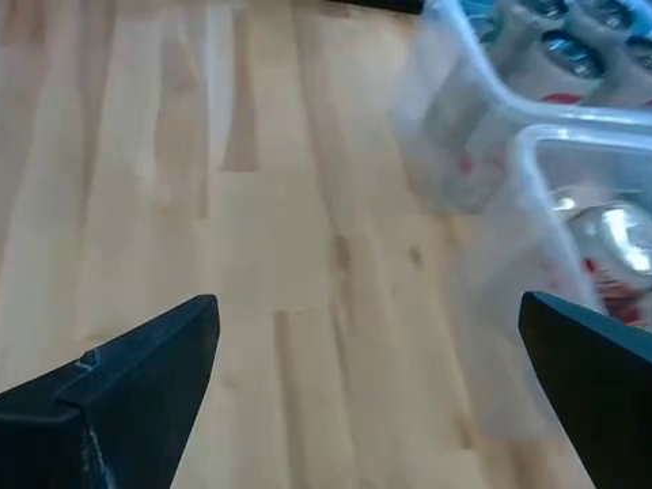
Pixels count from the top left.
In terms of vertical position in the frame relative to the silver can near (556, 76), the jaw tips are further down.
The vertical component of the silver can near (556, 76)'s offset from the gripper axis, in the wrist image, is 2.2 in up.
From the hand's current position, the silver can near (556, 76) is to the right.
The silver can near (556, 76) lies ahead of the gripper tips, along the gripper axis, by 9.2 in.
